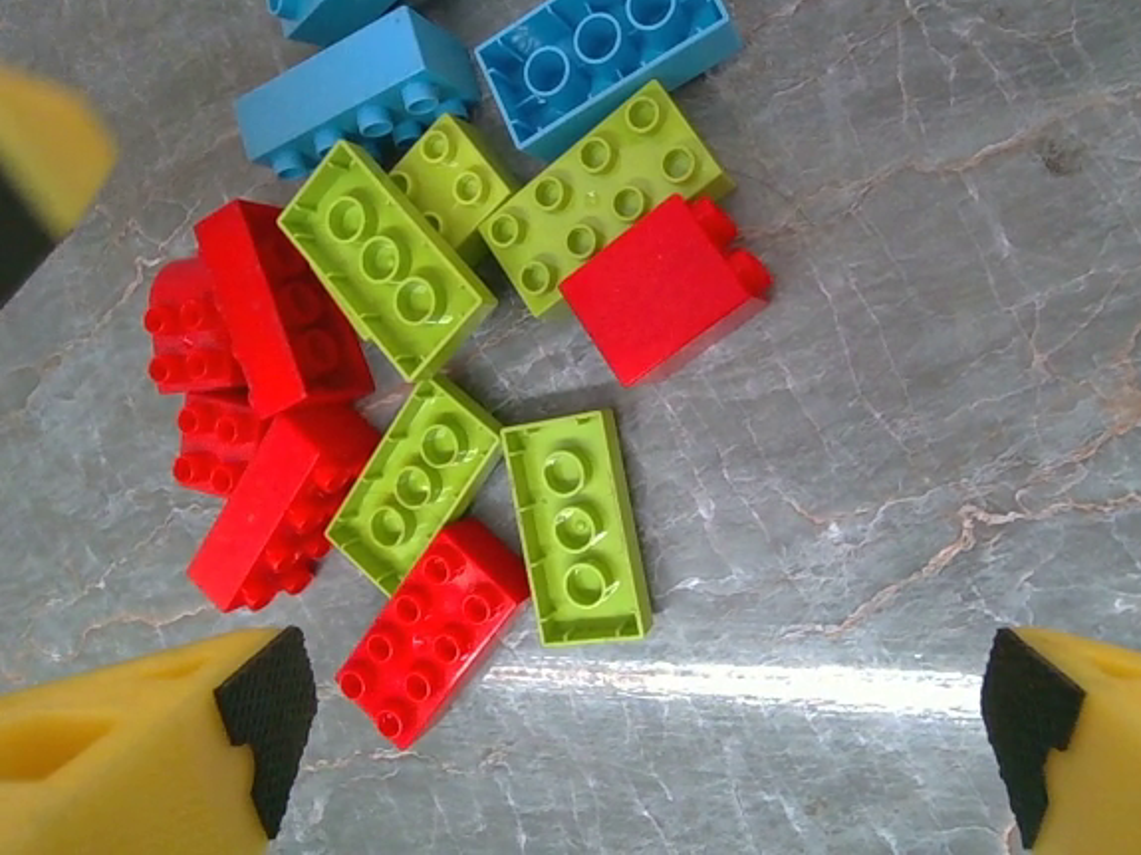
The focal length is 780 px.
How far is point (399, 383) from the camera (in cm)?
24.8
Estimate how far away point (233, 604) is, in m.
0.23
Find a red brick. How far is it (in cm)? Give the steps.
Position in the image: (431, 631)
Edge pixels: (369, 716), (501, 542)
Apparent size = √((501 - 369)² + (716 - 542)²) = 218 px
True size ≈ 6.7 cm
Distance from the camera = focal length × true size / apparent size = 780 × 6.7 / 218 = 24.0 cm
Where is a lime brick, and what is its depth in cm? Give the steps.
Position in the image: (576, 520)
Edge pixels: (556, 417), (597, 641)
Apparent size = √((597 - 556)² + (641 - 417)²) = 228 px
True size ≈ 6.4 cm
Distance from the camera = focal length × true size / apparent size = 780 × 6.4 / 228 = 21.9 cm
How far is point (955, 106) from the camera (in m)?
0.20
